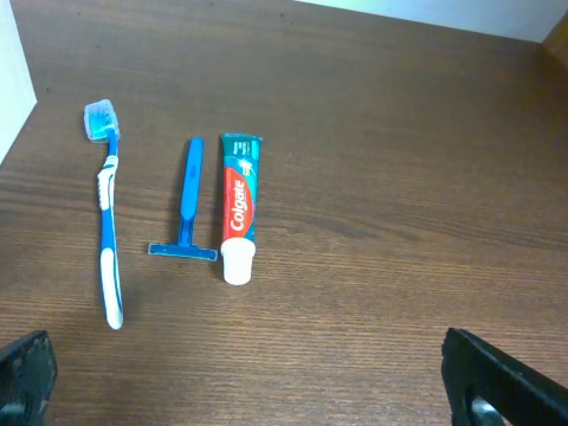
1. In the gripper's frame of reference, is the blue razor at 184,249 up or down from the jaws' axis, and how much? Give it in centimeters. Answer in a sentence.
The TCP, moving up or down in the end effector's frame to center on the blue razor at 184,249, needs to go 5.5 cm down.
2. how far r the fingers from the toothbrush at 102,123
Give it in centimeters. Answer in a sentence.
From the fingertips, the distance to the toothbrush comes to 25.7 cm.
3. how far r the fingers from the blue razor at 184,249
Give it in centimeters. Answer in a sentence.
From the fingertips, the distance to the blue razor at 184,249 comes to 16.1 cm.
